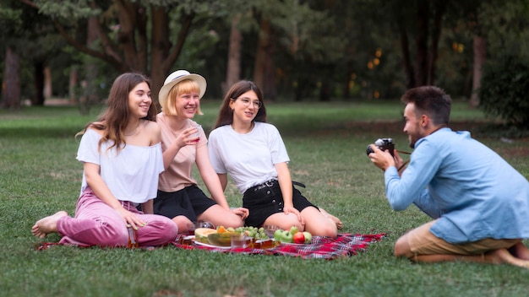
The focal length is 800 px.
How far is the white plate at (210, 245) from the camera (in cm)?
631.6
